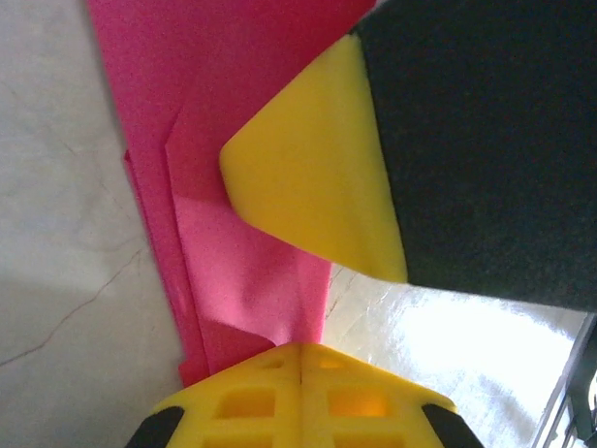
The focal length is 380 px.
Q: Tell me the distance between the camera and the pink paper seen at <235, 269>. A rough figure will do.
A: About 8 centimeters
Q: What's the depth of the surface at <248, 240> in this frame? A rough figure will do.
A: About 8 centimeters
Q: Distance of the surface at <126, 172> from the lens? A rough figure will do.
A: About 7 centimeters
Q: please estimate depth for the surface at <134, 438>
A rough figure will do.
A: About 6 centimeters
